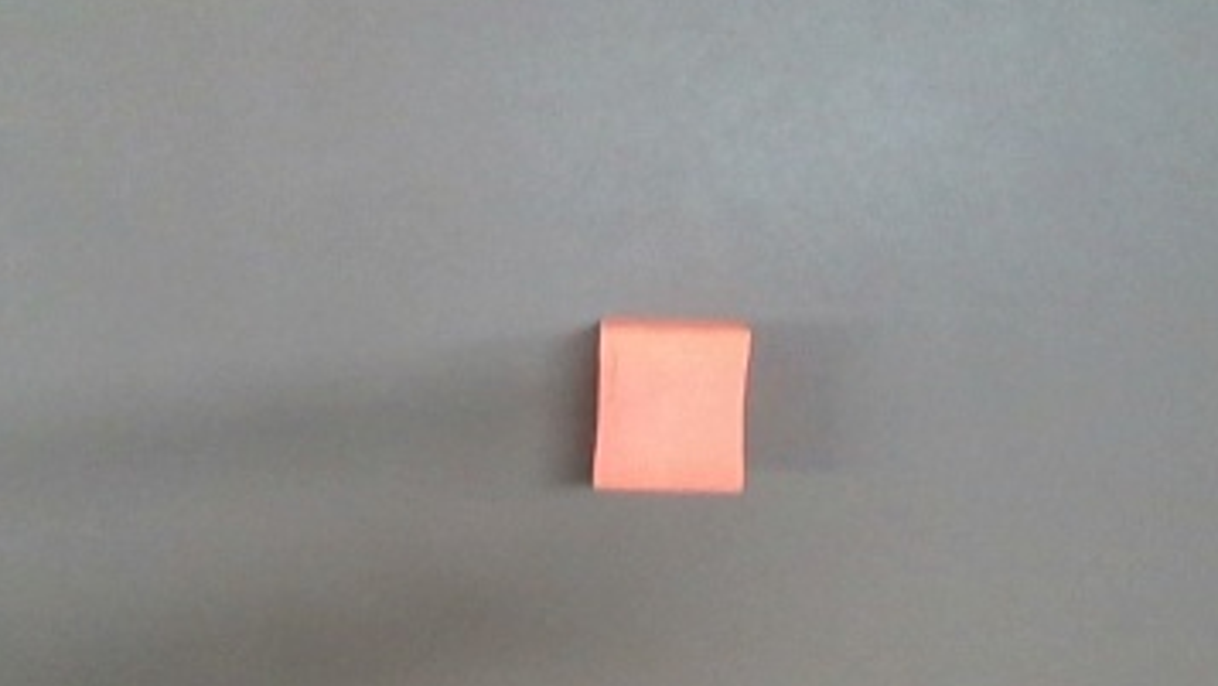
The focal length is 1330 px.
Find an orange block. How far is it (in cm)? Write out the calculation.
Pixel: (667, 377)
Edges: (668, 489), (675, 322)
Span in the image = √((675 − 668)² + (489 − 322)²) = 167 px
Actual span ≈ 6.6 cm
Depth = focal length × actual span ÷ span in the image = 1330 × 6.6 ÷ 167 = 52.6 cm
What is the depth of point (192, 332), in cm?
57.9
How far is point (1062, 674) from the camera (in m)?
0.591
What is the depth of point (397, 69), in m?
0.558
